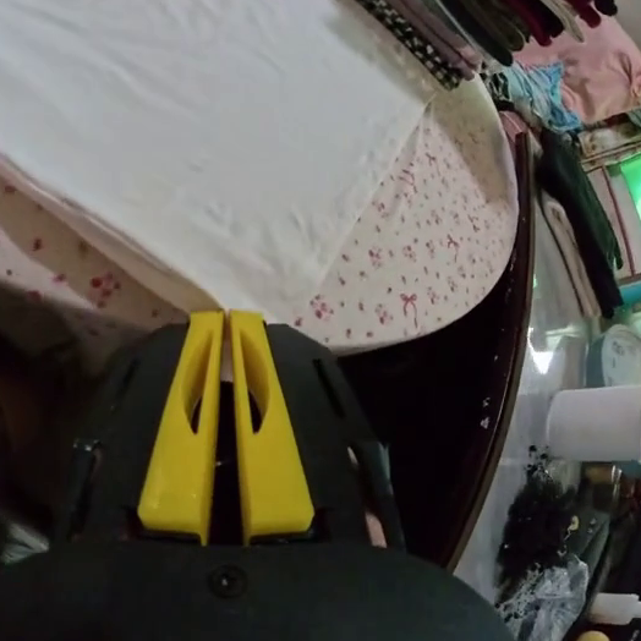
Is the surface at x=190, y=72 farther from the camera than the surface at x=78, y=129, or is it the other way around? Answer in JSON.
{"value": "surface at x=190, y=72"}
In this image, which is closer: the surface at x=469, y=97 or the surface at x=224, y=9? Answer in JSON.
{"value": "surface at x=224, y=9"}
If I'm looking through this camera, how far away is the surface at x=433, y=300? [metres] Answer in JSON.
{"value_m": 0.405}
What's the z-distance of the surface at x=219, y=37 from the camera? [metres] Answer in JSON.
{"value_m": 0.291}
